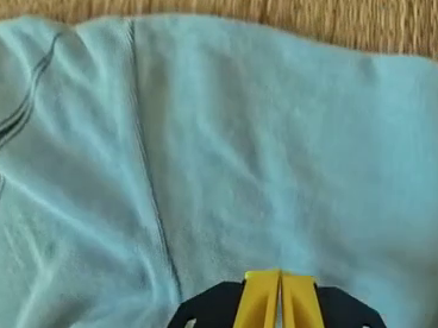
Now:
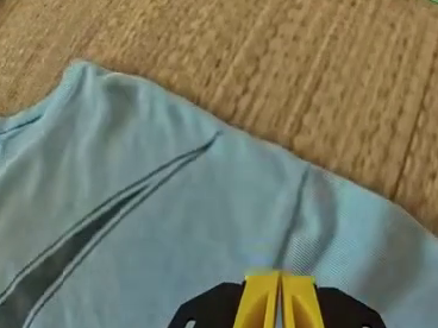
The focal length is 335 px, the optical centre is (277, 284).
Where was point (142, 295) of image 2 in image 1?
[54, 191]
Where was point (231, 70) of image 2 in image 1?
out of view
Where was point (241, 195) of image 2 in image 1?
[109, 65]
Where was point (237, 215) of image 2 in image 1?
[110, 84]
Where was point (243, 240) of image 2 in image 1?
[120, 105]
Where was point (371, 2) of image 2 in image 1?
out of view
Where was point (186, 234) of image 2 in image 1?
[74, 121]
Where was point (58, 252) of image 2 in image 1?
out of view
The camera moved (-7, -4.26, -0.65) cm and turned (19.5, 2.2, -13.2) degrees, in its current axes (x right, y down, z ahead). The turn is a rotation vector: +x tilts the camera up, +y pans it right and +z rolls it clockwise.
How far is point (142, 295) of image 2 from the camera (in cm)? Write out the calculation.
In image 1: (54, 191)
Lens distortion: too large to triangulate
Depth by eye ≈ 24.4 cm
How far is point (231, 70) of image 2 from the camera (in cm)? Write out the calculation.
In image 1: out of view, so can't triangulate
Depth by eye ≈ 25.9 cm
